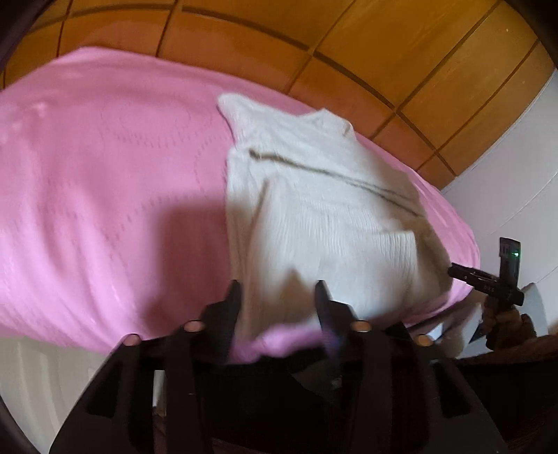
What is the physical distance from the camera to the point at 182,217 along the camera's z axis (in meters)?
0.174

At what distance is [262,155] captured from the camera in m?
0.253

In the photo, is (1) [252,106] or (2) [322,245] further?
(1) [252,106]

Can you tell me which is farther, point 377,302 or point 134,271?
point 377,302

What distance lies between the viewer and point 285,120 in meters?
0.319

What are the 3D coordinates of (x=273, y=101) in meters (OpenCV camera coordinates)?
(-0.013, -0.299, 0.431)

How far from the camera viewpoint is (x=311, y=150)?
299 millimetres

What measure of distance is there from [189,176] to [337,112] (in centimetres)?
60.3

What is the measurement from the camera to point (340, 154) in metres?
0.335

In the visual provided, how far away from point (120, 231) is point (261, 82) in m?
0.559

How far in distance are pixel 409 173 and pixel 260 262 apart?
856mm

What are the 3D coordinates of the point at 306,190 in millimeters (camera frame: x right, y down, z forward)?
(33, -49, 253)

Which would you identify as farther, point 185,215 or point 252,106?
point 252,106

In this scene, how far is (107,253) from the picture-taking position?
124 mm

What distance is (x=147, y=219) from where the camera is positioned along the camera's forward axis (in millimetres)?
155

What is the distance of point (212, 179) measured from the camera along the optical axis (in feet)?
0.688

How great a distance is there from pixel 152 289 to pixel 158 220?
59 mm

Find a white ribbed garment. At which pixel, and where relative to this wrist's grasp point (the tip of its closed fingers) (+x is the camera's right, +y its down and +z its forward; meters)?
[324,213], offset (0.053, -0.055, 0.111)
